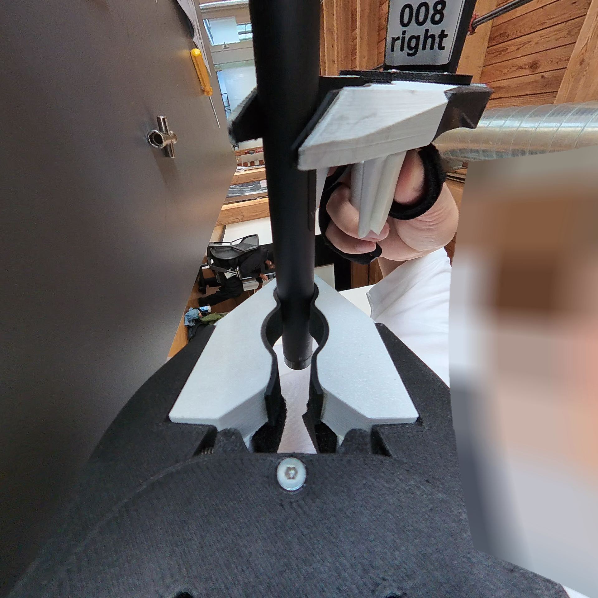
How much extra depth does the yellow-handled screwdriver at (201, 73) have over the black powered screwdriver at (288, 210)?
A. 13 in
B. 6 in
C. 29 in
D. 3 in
A.
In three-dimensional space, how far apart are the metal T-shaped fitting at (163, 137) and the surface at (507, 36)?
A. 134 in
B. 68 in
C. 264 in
A.
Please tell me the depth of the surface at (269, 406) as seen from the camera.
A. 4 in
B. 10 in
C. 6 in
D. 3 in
D.
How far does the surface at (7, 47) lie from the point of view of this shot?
3 in
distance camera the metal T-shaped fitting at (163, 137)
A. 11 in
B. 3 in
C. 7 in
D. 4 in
C.
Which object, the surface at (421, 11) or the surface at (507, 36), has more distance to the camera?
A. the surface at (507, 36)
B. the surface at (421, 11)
A.
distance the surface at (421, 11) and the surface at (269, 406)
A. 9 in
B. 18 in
A.
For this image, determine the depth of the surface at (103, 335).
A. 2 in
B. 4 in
B.
